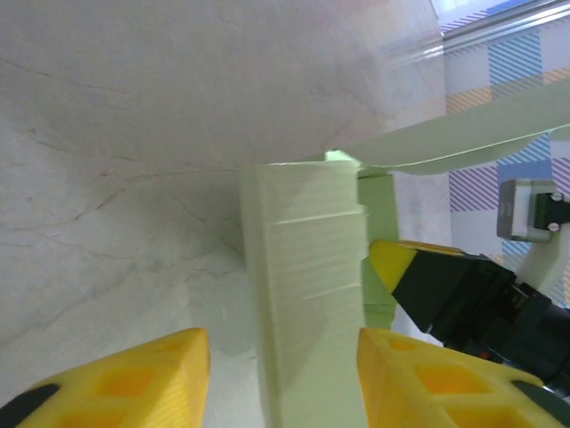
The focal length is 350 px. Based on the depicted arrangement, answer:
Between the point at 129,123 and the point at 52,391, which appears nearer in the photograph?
the point at 52,391

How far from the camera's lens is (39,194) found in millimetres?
109

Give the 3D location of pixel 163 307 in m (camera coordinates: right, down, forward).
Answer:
(-0.048, 0.038, 0.143)

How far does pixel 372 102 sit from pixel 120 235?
0.299m

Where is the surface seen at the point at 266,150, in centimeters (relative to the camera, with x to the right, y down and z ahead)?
(-0.8, -3.8, 20.6)

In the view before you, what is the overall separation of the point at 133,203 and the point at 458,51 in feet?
2.818

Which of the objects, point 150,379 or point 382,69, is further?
point 382,69

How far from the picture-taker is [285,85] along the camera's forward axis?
8.94 inches

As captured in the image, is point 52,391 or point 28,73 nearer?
point 52,391

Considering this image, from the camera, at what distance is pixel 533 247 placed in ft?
0.727

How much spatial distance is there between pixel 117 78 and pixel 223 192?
0.068 metres

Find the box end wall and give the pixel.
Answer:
[307, 285]

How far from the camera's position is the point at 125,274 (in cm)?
13.0

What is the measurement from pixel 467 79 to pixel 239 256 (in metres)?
0.784

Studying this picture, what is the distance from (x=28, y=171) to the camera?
10.7 centimetres

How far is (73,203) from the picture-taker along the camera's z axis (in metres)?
0.117

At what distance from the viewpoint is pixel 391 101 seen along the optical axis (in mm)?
406

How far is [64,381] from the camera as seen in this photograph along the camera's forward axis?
0.064m
